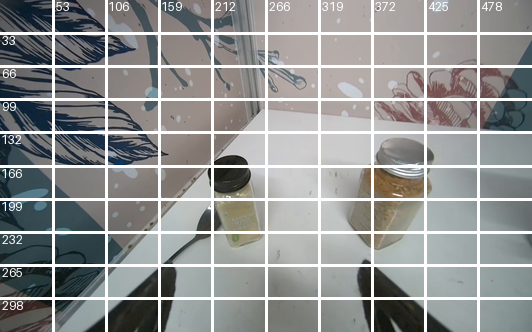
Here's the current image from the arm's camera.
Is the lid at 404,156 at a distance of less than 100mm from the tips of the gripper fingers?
Nope
